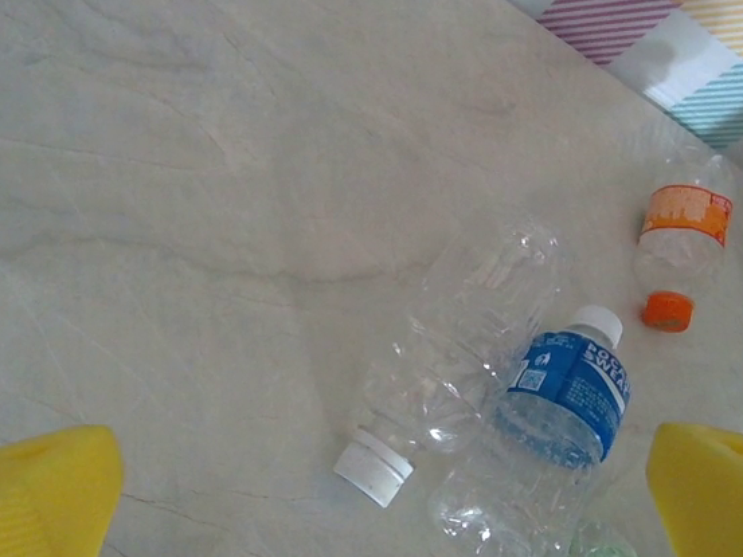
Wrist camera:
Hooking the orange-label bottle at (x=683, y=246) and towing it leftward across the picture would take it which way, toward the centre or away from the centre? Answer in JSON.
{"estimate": "toward the centre"}

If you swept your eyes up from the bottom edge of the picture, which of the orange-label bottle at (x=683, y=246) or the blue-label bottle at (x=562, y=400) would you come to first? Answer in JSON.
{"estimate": "the blue-label bottle"}

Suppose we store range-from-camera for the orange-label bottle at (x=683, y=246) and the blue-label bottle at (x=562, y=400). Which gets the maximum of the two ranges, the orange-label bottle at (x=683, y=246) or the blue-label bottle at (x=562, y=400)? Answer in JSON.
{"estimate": "the orange-label bottle"}

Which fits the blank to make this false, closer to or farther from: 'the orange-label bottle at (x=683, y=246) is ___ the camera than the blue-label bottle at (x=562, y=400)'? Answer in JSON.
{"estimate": "closer to"}

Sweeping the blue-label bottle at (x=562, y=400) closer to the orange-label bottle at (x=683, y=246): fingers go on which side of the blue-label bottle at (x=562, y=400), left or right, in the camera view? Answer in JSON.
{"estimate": "left"}

